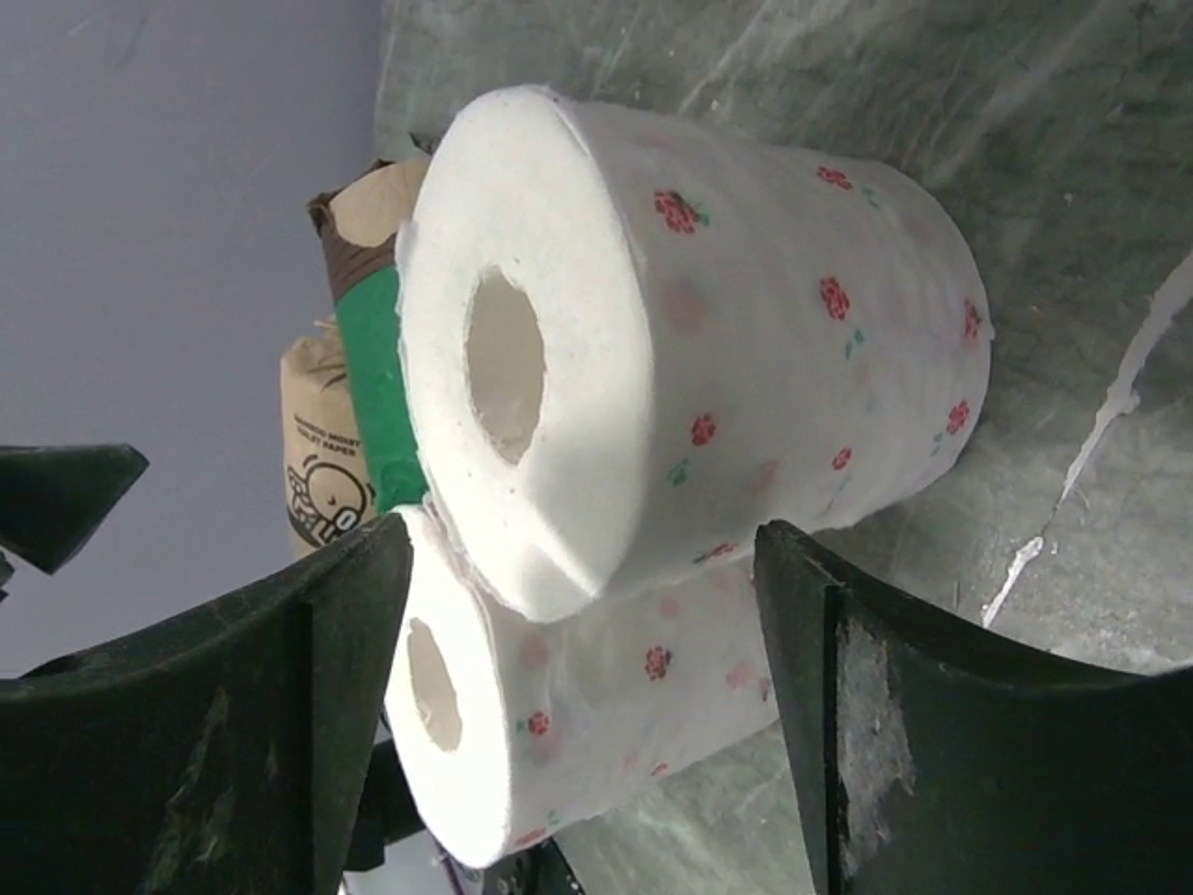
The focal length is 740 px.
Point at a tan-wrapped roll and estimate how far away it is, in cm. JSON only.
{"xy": [329, 493], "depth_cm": 36.9}
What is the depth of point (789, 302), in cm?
14.2
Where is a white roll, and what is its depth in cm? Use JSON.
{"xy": [685, 334], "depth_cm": 12.6}
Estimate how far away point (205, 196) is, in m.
0.50
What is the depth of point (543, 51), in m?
0.34
